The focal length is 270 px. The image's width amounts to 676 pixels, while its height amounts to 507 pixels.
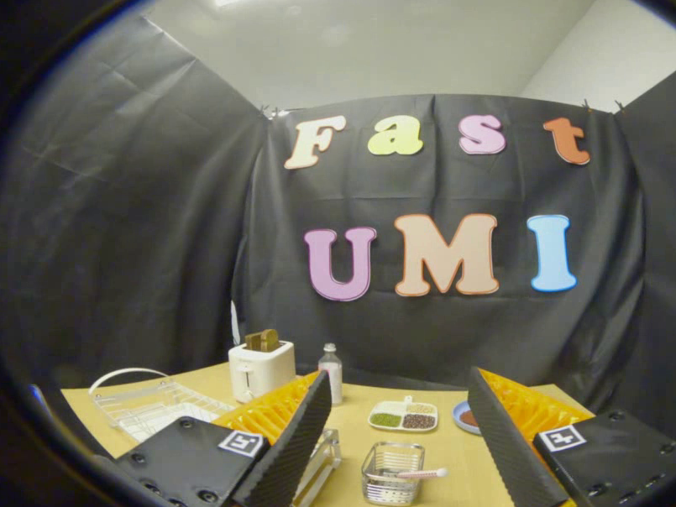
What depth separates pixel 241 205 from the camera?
1.189 meters

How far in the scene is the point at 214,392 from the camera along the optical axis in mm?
636

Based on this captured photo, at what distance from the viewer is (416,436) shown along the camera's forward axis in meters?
0.433

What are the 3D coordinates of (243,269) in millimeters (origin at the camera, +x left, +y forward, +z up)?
(422, 1161, -76)

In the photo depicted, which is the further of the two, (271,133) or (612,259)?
(271,133)

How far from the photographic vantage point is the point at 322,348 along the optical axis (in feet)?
3.375

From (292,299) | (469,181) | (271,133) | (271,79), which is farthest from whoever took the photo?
(271,79)

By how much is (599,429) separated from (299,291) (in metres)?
1.096

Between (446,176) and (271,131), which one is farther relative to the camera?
(271,131)

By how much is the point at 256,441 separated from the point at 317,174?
48.31 inches

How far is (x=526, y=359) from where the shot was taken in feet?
2.212

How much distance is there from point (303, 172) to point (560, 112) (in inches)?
50.32

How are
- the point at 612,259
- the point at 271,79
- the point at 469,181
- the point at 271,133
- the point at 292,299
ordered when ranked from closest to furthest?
1. the point at 612,259
2. the point at 469,181
3. the point at 292,299
4. the point at 271,133
5. the point at 271,79

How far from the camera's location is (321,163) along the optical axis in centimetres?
120.5

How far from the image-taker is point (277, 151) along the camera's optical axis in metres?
1.279

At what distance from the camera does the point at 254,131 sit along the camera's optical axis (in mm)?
1216

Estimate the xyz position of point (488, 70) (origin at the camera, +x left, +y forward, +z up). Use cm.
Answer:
(-127.7, 180.1, 210.9)

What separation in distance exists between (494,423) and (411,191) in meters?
1.026

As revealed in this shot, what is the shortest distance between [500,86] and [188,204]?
9.785 feet

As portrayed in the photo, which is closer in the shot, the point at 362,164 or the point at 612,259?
the point at 612,259

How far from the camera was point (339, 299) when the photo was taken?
104.3 cm

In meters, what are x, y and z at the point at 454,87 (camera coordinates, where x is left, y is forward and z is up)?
(-1.013, 2.080, 1.932)

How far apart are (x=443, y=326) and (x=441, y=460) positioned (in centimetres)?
58.2
